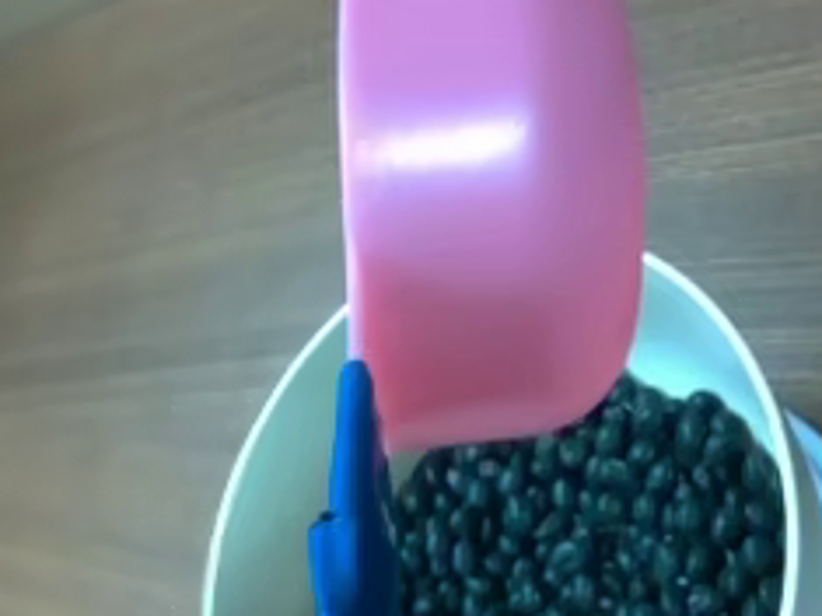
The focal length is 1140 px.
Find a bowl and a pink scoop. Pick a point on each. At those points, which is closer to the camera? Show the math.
Bowl: at (253, 586), depth ≈ 32.3 cm
Pink scoop: at (487, 82), depth ≈ 11.9 cm
Compare the depths: 11.9 < 32.3
Answer: pink scoop
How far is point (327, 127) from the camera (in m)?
0.52
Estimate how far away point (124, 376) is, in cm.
56.3
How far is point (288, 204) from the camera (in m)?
0.52
